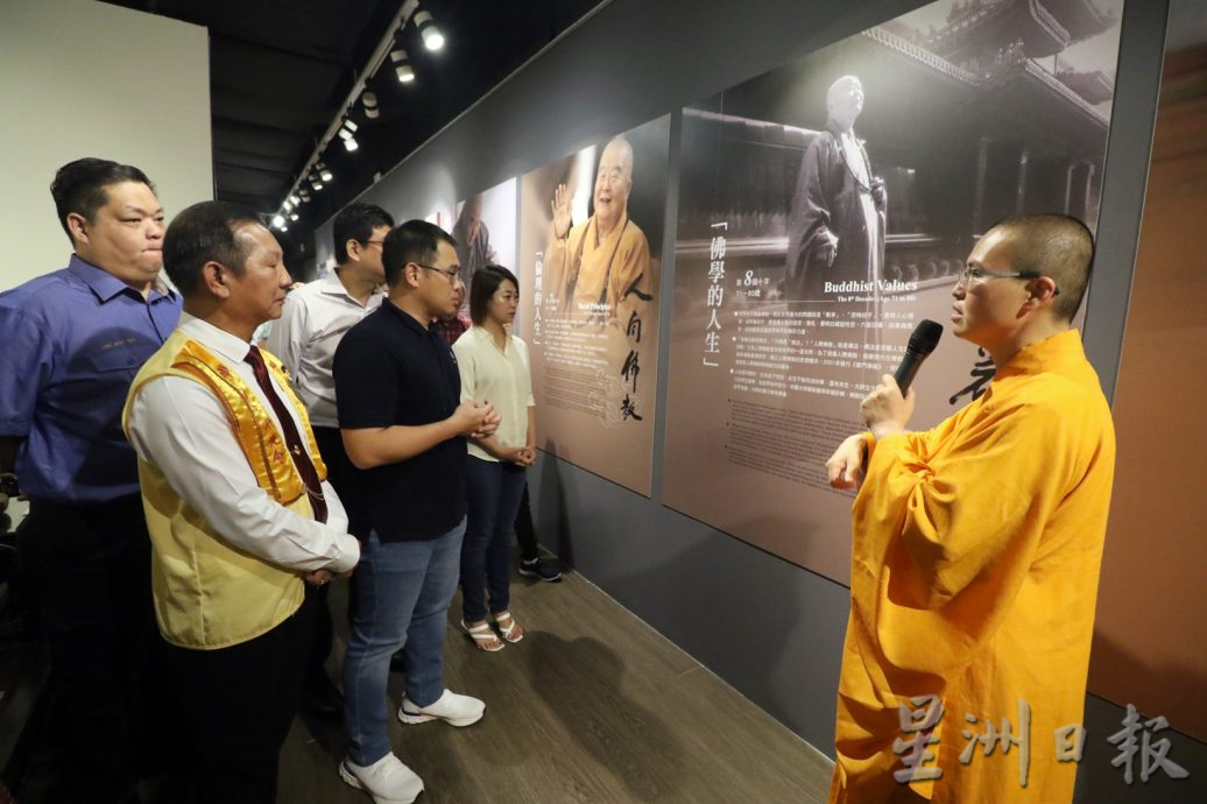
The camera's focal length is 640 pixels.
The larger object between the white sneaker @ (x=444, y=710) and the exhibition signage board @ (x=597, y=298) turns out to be the exhibition signage board.
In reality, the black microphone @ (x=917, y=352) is 0.05 m wide.
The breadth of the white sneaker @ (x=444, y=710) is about 0.10 m.
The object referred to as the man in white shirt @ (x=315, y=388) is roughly 1.66 m long.
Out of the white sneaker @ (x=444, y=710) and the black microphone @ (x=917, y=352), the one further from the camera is the white sneaker.
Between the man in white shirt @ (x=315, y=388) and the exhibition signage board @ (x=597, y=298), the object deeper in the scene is the exhibition signage board.
